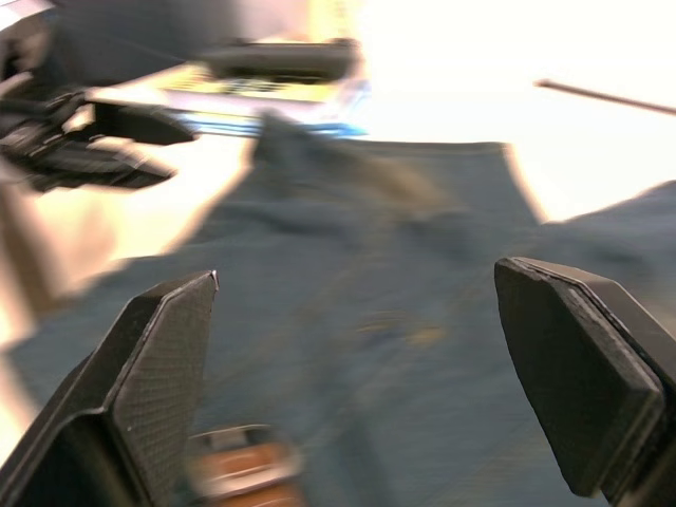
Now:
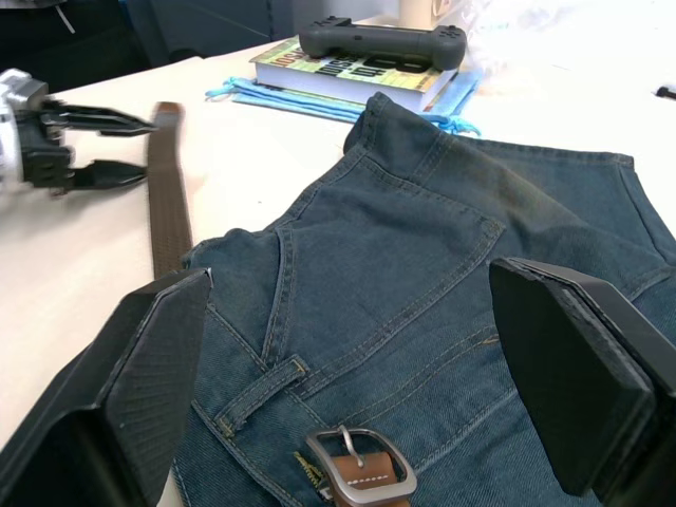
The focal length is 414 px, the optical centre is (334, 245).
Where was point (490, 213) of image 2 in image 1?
[380, 209]
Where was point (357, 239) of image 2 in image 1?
[258, 248]
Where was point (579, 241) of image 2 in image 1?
[458, 224]
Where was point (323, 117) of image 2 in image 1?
[229, 135]
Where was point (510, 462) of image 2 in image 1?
[391, 430]
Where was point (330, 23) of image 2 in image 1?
[232, 45]
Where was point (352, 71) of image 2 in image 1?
[254, 88]
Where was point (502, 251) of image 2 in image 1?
[392, 242]
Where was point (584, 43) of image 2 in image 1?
[469, 44]
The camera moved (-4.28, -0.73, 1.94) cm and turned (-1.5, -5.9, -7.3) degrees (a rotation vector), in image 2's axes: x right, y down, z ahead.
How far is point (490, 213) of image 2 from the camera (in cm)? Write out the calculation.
In image 1: (380, 209)
Lens distortion: small
With the camera's turn undone = (380, 209) rotated by (1.5, 5.9, 7.3) degrees = (429, 206)
Disparity in x = 429 - 490 = -61 px
Pixels from centre = 429 - 334 = 95 px
Depth = (focal length · move right - pixels from centre · move ahead) / disparity = (414 · (-4.28) - 95 · 1.94) / (-61) = (-1771.92 - 184.3) / (-61) = -1956.22 / (-61) = 32.1 cm
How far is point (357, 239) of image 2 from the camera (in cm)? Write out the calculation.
In image 1: (258, 248)
Lens distortion: small
With the camera's turn undone = (258, 248) rotated by (1.5, 5.9, 7.3) degrees = (302, 230)
Disparity in x = 302 - 357 = -55 px
Pixels from centre = 302 - 334 = -32 px
Depth = (focal length · move right - pixels from centre · move ahead) / disparity = (414 · (-4.28) - (-32) · 1.94) / (-55) = (-1771.92 - (-62.08)) / (-55) = -1709.84 / (-55) = 31.1 cm
